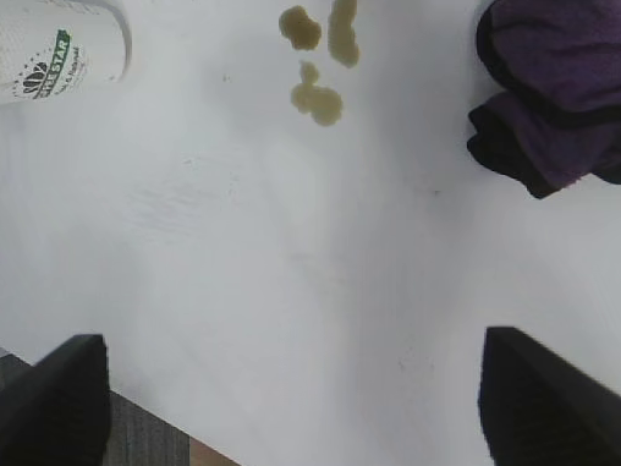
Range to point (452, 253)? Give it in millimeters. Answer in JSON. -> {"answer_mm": 332}
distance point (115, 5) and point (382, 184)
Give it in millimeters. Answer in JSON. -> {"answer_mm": 240}
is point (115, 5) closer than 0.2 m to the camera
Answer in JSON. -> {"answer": false}
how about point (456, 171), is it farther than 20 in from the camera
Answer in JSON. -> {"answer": false}
